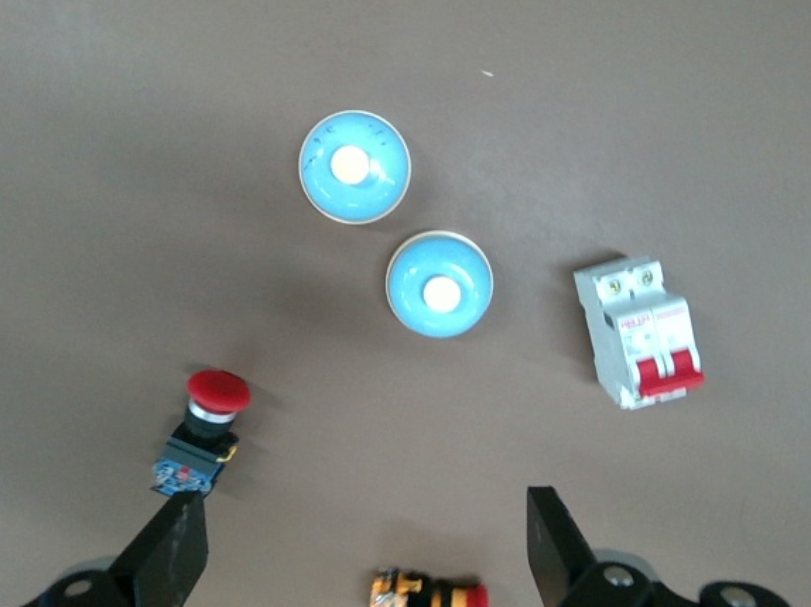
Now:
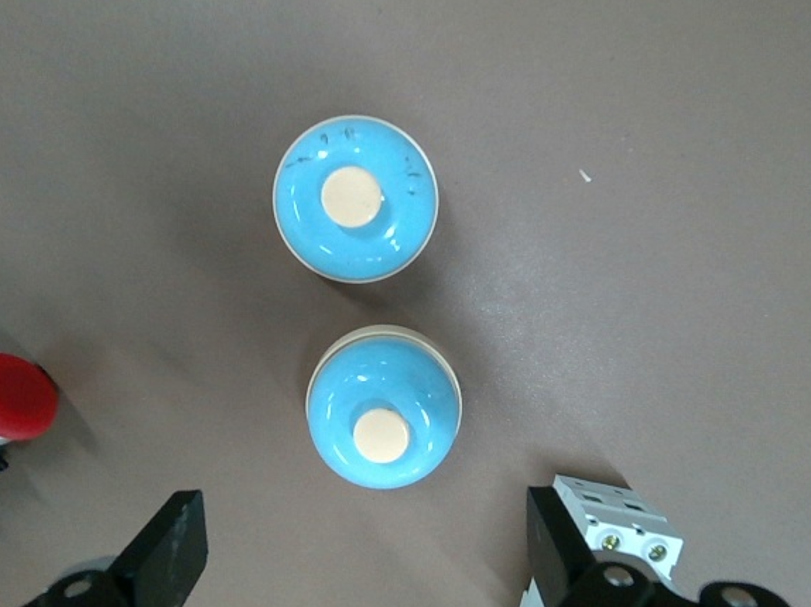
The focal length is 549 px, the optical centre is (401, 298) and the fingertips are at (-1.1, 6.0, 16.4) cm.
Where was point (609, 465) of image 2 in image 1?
[605, 248]
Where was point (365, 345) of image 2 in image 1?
[406, 251]
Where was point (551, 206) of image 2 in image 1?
[476, 104]
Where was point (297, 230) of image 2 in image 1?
[330, 202]
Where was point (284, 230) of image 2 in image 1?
[322, 207]
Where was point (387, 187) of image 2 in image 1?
[368, 148]
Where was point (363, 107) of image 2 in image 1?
[329, 109]
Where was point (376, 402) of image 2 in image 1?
[429, 278]
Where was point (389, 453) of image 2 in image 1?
[453, 301]
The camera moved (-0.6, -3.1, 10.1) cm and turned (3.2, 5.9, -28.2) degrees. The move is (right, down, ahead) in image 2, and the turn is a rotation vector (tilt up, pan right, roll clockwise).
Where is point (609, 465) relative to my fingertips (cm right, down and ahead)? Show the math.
Same point in image 1: (605, 248)
Lens distortion: small
Corrected for the turn = (605, 248) rotated by (-3.2, -5.9, 28.2) degrees = (537, 364)
Shift in y = 364 - 465 = -101 px
Pixels from centre = 364 - 298 = 66 px
Depth = (focal length * move down - pixels from centre * move ahead) / shift = (549 * (-3.1) - 66 * 10.1) / (-101) = (-1701.9 - 666.6) / (-101) = -2368.5 / (-101) = 23.5 cm
Right of the camera = (x - centre x) * depth / focal length = (609 - 401) * 23.5 / 549 = 8.9 cm
Down from the camera = (y - centre y) * depth / focal length = (465 - 298) * 23.5 / 549 = 7.1 cm
From the fingertips = (right, down, depth) - fingertips = (8.9, 7.1, 23.5) - (-1.1, 6.0, 16.4) = (10.0, 1.1, 7.1) cm
Would closing now pinch that exact spot? no
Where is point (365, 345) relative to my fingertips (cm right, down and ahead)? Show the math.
Same point in image 1: (406, 251)
Lens distortion: small
Corrected for the turn = (406, 251) rotated by (-3.2, -5.9, 28.2) degrees = (366, 275)
Shift in y = 275 - 345 = -70 px
Pixels from centre = 275 - 298 = -23 px
Depth = (focal length * move down - pixels from centre * move ahead) / shift = (549 * (-3.1) - (-23) * 10.1) / (-70) = (-1701.9 - (-232.3)) / (-70) = -1469.6 / (-70) = 21.0 cm
Right of the camera = (x - centre x) * depth / focal length = (365 - 401) * 21.0 / 549 = -1.4 cm
Down from the camera = (y - centre y) * depth / focal length = (345 - 298) * 21.0 / 549 = 1.8 cm
From the fingertips = (right, down, depth) - fingertips = (-1.4, 1.8, 21.0) - (-1.1, 6.0, 16.4) = (-0.3, -4.2, 4.6) cm
Would closing now pinch that exact spot? no
